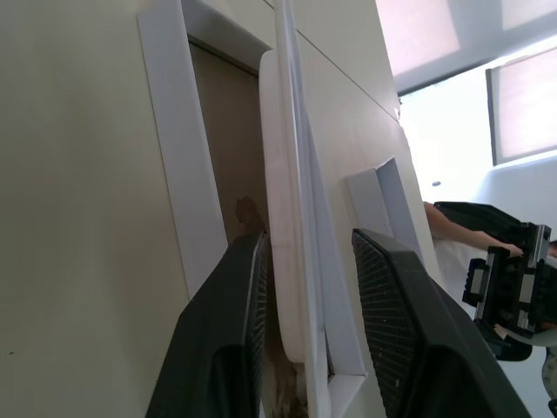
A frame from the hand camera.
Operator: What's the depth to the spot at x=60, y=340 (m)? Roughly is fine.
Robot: 0.09 m
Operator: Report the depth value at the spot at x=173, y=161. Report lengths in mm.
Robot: 127 mm
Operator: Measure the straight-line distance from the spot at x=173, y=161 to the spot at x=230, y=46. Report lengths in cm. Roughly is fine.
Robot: 8 cm
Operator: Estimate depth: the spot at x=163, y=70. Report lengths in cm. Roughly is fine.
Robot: 13 cm
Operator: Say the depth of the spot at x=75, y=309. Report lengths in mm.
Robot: 92 mm
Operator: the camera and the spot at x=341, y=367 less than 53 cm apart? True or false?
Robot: true
